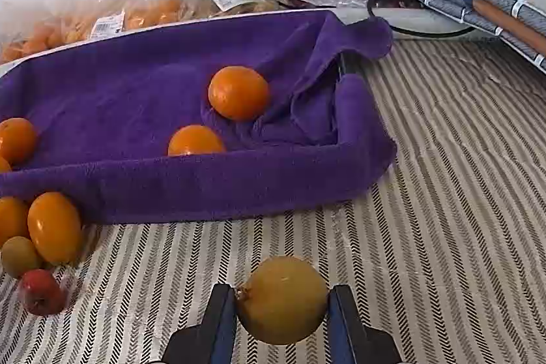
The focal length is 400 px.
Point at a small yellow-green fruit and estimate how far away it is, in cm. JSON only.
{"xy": [18, 255], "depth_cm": 18.8}
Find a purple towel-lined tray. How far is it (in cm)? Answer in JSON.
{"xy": [105, 107], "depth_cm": 31.6}
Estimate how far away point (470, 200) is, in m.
0.20
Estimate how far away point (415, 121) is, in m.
0.26
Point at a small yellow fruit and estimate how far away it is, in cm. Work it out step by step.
Pixel: (282, 302)
Edge pixels: (252, 335), (313, 268)
Size in pixels = sqrt((313 - 252)^2 + (335 - 268)^2) = 91 px
Real size ≈ 2.7 cm
Depth = focal length * real size / size in pixels = 400 * 2.7 / 91 = 11.9 cm
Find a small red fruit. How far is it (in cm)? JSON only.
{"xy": [43, 296], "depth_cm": 17.2}
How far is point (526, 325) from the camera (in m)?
0.15
